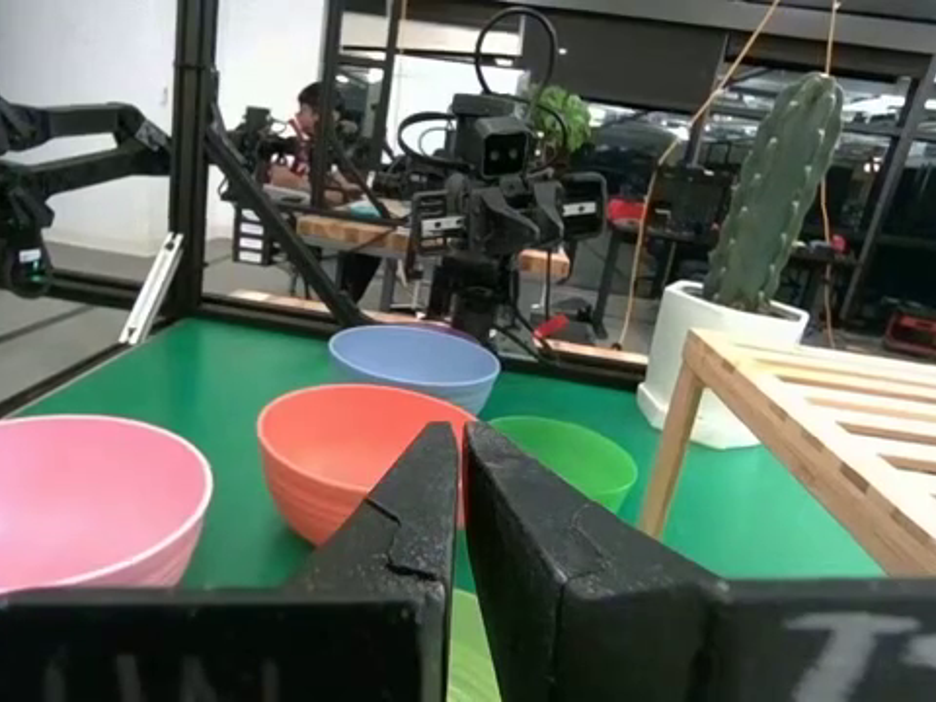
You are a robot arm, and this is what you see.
Operator: Where do I need to move, side to side and up and down, to be pointing at the red-pink bowl seen at x=43, y=500? A rough figure will do.
Robot: 208 millimeters left and 141 millimeters down should do it.
Operator: Looking down from my wrist, is the green bowl seen at x=472, y=673 off to my left?
Robot: no
Operator: would 200 millimeters of forward travel leave the gripper short of the green bowl seen at x=472, y=673
Robot: no
Operator: Please report the left/right offset of the small red-orange bowl seen at x=338, y=429 from the gripper. A rough figure will do.
Robot: Something like 59 millimeters left.
